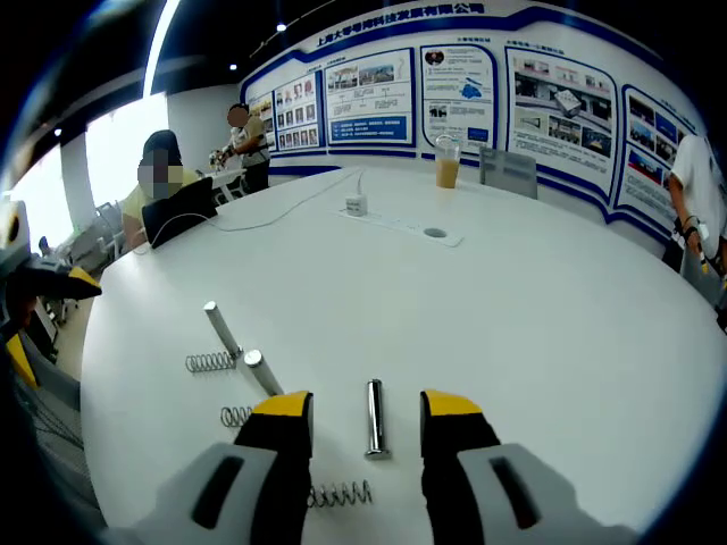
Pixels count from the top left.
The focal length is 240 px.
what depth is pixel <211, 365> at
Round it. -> Estimated at 17 centimeters.
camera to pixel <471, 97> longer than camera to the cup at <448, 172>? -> Yes
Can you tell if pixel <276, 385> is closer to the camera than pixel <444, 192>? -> Yes
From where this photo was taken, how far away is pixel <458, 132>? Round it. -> The depth is 165 centimeters.
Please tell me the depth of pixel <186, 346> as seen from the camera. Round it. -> I'd say 19 centimeters.
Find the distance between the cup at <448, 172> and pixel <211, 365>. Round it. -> I get 75 centimeters.
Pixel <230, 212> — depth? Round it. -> 58 centimeters from the camera.
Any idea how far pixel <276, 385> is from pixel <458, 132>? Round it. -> Looks like 218 centimeters.
